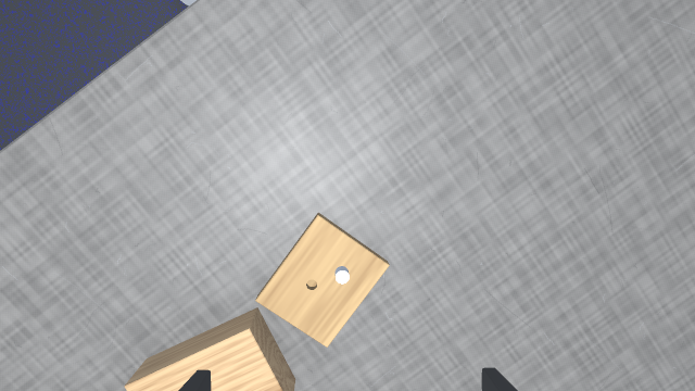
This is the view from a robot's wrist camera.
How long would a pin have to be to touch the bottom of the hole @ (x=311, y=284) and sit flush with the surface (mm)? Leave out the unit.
5
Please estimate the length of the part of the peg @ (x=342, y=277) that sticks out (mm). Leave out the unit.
8
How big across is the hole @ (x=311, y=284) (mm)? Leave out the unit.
7
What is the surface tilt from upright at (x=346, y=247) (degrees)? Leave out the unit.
90
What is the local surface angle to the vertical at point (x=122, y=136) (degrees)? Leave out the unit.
90
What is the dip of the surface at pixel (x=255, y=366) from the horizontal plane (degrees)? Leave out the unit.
0
